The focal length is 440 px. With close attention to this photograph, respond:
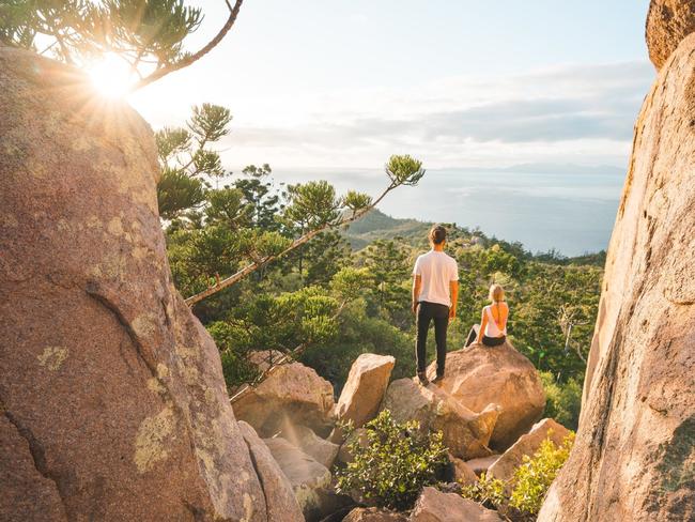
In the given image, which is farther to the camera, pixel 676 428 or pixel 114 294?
pixel 114 294

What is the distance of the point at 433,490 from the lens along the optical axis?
5.78 m

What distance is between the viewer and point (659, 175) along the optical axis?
163 inches

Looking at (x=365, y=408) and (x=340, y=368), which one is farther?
(x=340, y=368)

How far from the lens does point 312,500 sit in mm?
6461

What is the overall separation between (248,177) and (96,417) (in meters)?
41.8

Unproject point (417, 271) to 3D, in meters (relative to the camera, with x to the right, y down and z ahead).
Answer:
(1.20, 0.17, 7.56)

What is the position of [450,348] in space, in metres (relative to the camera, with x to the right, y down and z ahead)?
(5.91, 4.99, 25.36)

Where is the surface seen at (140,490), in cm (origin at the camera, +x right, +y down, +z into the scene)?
(-157, 174, 337)

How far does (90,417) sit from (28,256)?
1.22 m

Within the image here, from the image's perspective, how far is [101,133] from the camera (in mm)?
3762

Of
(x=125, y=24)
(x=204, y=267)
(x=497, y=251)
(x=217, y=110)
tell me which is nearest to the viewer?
(x=125, y=24)

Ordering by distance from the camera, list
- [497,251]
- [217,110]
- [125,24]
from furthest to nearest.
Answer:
[497,251]
[217,110]
[125,24]

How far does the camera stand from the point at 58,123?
347 centimetres

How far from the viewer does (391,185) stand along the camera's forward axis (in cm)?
877

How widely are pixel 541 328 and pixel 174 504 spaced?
32252 mm

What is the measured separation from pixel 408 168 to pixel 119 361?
6.63m

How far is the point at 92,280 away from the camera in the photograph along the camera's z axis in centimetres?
332

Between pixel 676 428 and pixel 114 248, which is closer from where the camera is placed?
pixel 676 428

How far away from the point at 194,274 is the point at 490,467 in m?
5.89

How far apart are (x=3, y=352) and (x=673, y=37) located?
6498 millimetres

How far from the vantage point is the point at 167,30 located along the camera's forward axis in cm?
532

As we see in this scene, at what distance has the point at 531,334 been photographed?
32.0 meters
